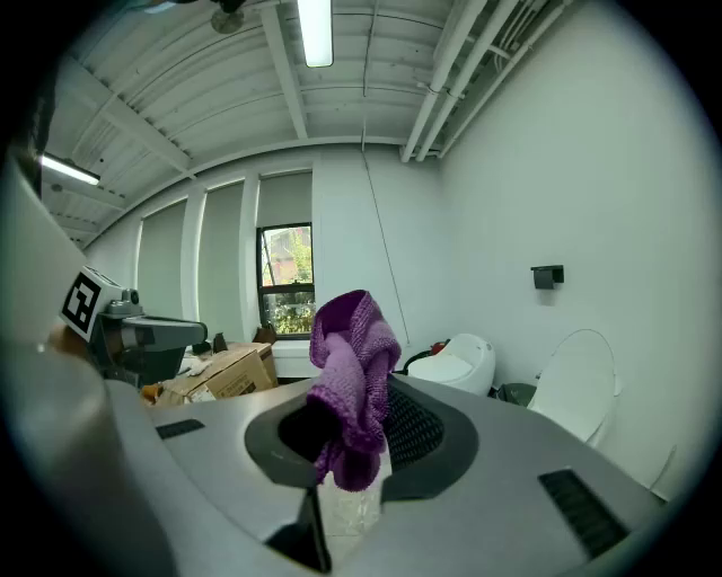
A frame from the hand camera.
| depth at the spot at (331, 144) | 6 ft |
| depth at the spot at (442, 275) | 6 ft |
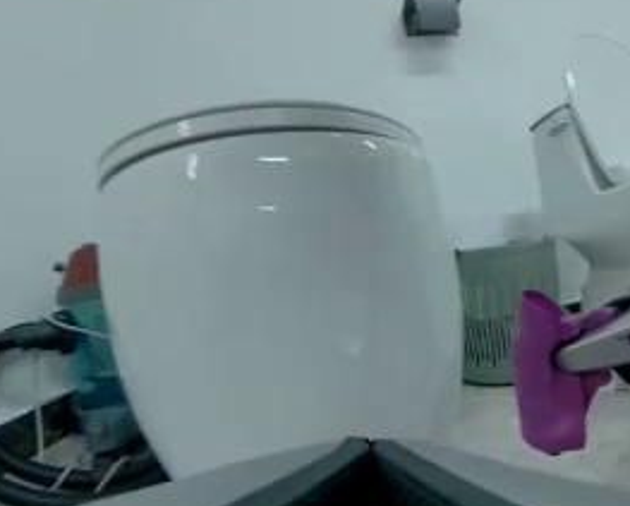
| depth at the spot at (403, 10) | 3 ft |
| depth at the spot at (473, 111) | 3 ft |
